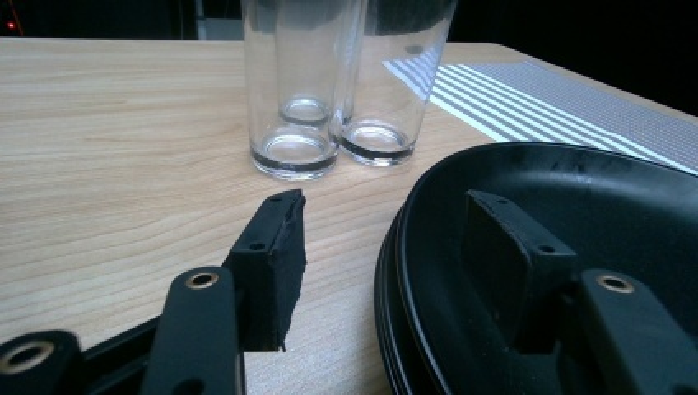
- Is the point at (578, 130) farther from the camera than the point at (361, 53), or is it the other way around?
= point at (578, 130)
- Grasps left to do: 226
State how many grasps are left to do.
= 226 grasps
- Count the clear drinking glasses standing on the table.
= There are three clear glasses.
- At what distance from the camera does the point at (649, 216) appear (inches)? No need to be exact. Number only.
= 7
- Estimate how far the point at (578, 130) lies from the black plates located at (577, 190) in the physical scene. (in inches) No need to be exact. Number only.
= 8
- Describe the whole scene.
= A light wood-grain table holds a stack of round black plates on the right and a group of clear glasses near the back. A striped grey and white mat lies behind the plates, and the background is mostly dark. The two black jaws of a gripper are in the foreground, one of them over the top plate.
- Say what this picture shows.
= A black gripper is reaching over the edge of a stack of black plates on a wooden table, with clear glasses standing behind.
